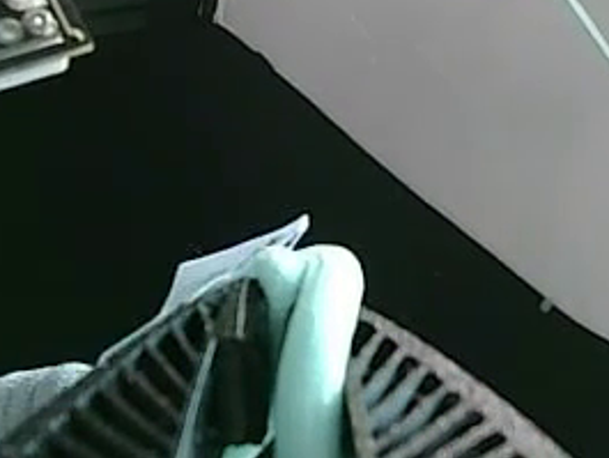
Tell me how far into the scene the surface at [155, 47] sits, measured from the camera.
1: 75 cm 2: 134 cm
1
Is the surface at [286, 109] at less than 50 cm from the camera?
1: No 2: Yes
1
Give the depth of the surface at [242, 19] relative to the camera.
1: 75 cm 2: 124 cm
1
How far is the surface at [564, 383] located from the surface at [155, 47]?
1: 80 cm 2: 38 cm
2
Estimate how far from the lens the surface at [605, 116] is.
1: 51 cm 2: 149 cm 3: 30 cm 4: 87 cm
1
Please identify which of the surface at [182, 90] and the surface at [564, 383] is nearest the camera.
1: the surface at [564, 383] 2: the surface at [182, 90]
1
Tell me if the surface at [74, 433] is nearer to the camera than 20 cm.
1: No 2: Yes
2
